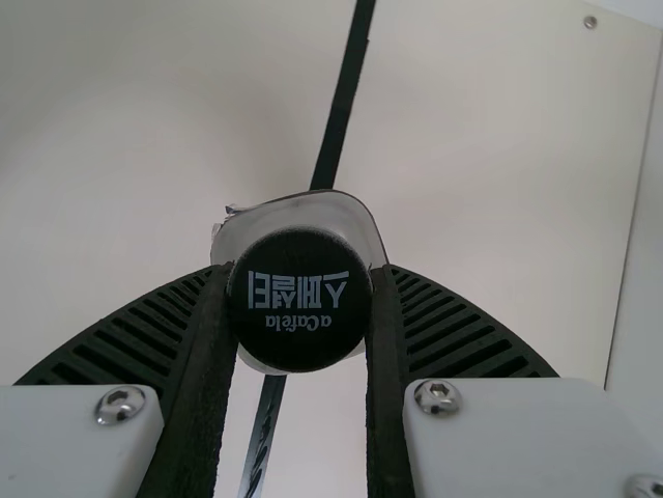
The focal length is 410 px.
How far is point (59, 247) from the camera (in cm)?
32.3
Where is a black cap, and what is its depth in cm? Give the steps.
Pixel: (300, 282)
Edges: (299, 227), (299, 370)
Apparent span = 370 - 227 = 143 px
Real span ≈ 3.7 cm
Distance = focal length * real span / apparent span = 410 * 3.7 / 143 = 10.6 cm
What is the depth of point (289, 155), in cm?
35.6
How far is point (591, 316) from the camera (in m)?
0.390
